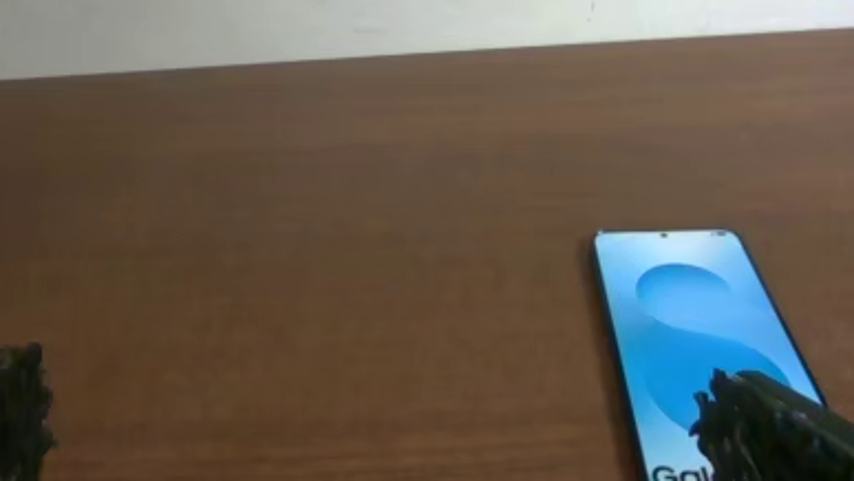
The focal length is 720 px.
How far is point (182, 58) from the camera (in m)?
0.639
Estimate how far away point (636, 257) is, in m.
0.363
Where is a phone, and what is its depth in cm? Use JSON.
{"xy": [694, 316], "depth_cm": 32.6}
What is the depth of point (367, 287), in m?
0.372
